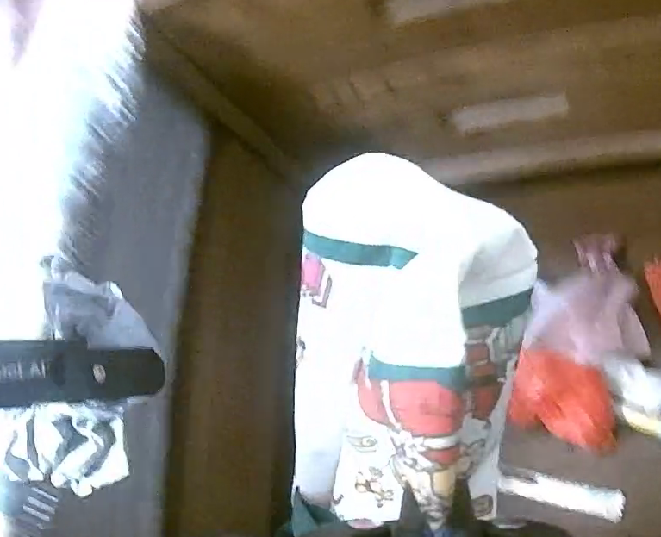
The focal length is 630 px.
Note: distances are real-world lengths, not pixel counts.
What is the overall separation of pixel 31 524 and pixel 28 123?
30.2cm

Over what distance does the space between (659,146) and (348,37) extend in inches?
13.37

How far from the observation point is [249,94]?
1.928 ft

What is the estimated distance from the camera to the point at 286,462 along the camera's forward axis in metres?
0.659

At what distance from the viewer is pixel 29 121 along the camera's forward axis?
0.466 m

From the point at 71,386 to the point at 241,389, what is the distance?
0.417 metres

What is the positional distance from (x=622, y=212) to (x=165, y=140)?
0.515m

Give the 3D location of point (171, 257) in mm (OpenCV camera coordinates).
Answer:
(-145, -12, 568)

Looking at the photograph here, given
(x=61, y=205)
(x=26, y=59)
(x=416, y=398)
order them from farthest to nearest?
(x=26, y=59)
(x=61, y=205)
(x=416, y=398)

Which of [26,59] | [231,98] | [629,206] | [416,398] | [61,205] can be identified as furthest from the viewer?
[629,206]

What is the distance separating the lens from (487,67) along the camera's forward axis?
1.722 ft

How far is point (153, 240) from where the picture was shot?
53.8cm

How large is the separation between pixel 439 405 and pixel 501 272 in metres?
0.031

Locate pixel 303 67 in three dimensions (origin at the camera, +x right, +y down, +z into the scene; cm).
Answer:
(-2.7, -17.8, 54.5)

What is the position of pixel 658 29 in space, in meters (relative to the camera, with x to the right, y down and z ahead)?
(0.256, -0.203, 0.442)

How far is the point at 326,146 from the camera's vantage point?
66.4 cm

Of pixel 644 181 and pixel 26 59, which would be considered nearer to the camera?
pixel 26 59

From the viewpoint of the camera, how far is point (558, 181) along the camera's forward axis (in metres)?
0.756

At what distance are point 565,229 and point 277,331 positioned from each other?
35.9 cm

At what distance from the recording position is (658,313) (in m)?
0.639

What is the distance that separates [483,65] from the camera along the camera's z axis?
52.3 cm

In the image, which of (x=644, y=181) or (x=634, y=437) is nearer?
(x=634, y=437)

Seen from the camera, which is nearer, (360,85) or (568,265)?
(360,85)
